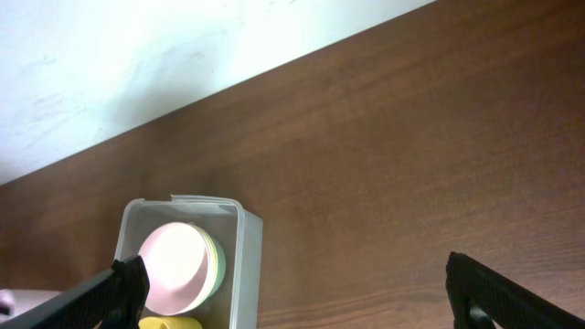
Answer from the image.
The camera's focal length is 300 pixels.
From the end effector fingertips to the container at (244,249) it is 305 millimetres.
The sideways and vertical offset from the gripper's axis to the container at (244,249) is 60 millimetres to the left and 190 millimetres down.
